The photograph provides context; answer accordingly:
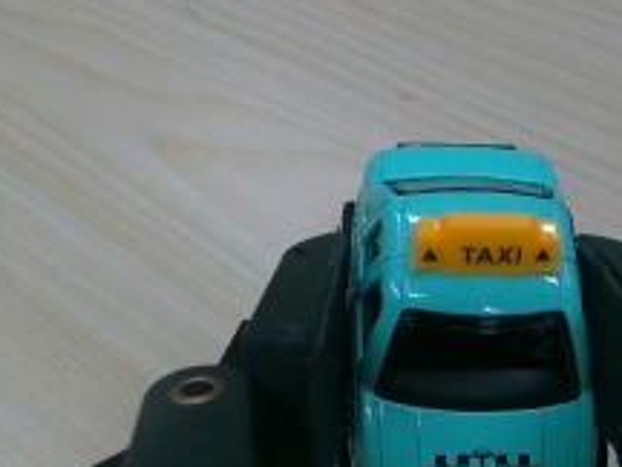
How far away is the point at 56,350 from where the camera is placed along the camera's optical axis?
0.162 metres

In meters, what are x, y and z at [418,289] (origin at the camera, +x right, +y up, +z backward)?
(0.013, -0.007, -0.075)

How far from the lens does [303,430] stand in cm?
7.1

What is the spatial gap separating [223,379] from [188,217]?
11.4cm

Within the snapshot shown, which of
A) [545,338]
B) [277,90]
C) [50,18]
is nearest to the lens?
[545,338]

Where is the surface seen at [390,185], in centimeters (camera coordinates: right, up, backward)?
(1.1, 0.7, -8.6)

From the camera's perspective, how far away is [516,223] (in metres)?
0.074

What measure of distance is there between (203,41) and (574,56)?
127mm

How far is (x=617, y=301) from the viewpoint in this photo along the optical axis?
2.89 inches

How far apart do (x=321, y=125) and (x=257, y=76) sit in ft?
0.100

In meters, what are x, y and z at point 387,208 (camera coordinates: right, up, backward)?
(0.010, 0.003, -0.081)

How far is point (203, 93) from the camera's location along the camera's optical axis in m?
0.207

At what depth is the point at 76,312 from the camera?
16.7 cm

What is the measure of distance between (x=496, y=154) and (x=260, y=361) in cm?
4.7

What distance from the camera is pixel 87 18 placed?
0.232 m

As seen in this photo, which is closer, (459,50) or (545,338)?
(545,338)

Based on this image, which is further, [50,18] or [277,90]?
[50,18]

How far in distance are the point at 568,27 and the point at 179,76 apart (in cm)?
13.4

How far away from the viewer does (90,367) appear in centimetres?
15.8

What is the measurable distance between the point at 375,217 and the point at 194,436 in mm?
36

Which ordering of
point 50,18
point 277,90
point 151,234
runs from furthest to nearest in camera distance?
point 50,18 > point 277,90 > point 151,234

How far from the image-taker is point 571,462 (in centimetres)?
7.2

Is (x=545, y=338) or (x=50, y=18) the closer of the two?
(x=545, y=338)
